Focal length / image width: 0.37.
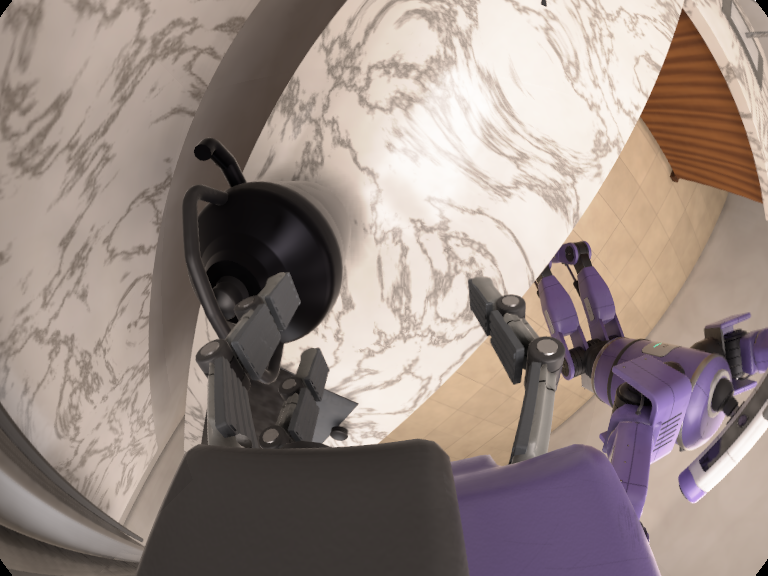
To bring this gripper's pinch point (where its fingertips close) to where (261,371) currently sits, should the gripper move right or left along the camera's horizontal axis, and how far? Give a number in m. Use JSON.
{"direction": "left", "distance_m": 0.052}

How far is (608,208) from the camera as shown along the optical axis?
1.317 m

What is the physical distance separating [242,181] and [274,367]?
0.232 metres

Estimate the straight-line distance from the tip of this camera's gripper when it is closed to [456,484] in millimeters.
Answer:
118

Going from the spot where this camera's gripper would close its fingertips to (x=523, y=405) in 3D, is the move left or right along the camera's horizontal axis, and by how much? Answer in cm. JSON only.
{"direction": "right", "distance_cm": 4.1}

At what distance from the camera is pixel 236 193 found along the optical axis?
0.271 m

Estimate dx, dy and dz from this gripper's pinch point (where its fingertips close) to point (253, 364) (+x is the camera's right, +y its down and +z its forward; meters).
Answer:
(-0.054, 0.011, -0.053)

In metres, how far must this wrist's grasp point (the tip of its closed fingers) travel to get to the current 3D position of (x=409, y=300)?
0.437

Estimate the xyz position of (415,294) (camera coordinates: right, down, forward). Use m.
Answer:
(0.065, 0.013, 0.581)

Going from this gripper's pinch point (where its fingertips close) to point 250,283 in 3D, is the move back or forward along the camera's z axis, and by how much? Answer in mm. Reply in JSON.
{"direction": "forward", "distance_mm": 112}

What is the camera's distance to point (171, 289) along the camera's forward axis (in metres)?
0.973

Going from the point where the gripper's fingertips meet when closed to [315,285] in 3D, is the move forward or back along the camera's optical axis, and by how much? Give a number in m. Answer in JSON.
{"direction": "forward", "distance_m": 0.154}

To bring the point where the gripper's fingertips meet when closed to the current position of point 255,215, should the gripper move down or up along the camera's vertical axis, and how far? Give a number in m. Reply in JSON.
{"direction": "up", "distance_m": 0.095}

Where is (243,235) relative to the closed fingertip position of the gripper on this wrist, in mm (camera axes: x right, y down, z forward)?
(-149, -74, 114)

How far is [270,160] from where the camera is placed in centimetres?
46.8

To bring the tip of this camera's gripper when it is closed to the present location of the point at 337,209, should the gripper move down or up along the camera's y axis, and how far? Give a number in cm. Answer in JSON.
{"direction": "up", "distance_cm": 13.9}

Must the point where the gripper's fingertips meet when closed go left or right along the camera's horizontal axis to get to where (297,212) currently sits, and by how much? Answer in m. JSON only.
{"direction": "left", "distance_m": 0.094}

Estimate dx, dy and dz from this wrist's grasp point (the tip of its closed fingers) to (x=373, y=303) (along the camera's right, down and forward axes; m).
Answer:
(-0.024, 0.013, 0.439)

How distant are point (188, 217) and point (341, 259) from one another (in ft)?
0.593

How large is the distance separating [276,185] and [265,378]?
0.220m
